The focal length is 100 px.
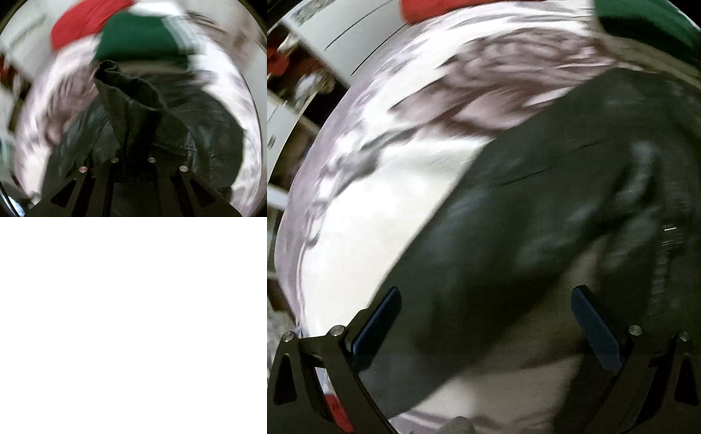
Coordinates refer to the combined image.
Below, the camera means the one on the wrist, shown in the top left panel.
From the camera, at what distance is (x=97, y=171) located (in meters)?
0.064

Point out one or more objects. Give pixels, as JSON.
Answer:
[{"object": "jacket", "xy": [209, 125]}, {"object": "green folded garment", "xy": [140, 40]}]

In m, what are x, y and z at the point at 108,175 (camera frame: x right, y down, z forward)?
(-0.017, 0.044, 0.060)

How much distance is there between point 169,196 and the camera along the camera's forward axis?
39 millimetres

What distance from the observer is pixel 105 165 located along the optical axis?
0.236ft

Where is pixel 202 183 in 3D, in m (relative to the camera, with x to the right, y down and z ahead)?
(0.045, 0.045, 0.042)

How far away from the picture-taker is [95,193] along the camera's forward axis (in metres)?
0.042

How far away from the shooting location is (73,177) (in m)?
0.051

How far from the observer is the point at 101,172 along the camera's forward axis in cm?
6.3

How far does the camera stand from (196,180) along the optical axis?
0.048 metres

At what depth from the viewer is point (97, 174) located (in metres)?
0.060
